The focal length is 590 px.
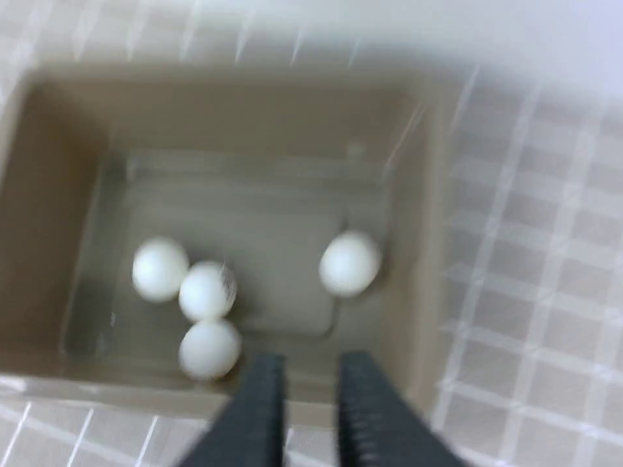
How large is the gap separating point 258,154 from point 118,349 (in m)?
0.192

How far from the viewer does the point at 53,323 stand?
44.8cm

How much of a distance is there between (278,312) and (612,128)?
0.998ft

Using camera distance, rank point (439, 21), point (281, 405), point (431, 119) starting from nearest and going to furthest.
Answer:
point (281, 405), point (431, 119), point (439, 21)

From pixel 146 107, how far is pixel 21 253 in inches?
5.44

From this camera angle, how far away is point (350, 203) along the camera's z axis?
48.0cm

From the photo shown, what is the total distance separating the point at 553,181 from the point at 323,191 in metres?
0.181

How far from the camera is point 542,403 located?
42.4cm

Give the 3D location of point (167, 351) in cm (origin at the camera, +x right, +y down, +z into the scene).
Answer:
(-11.1, 9.1, 44.7)

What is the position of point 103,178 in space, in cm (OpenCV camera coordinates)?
(-17.8, -4.7, 49.9)

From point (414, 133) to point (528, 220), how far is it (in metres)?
0.116

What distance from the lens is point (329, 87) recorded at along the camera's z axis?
1.319ft

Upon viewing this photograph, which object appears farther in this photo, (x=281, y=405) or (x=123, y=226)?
(x=123, y=226)

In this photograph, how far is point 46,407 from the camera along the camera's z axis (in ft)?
1.437

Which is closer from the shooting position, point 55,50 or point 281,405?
point 281,405

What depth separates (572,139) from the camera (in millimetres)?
484

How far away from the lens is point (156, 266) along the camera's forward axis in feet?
1.436

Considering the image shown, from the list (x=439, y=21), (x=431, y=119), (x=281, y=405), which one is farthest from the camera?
(x=439, y=21)

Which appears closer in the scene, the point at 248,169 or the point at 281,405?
the point at 281,405

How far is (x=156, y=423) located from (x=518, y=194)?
1.081ft

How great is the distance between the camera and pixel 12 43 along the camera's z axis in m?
0.562

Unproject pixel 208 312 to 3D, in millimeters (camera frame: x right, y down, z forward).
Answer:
(-76, 58, 432)

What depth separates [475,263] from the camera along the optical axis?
0.458 metres
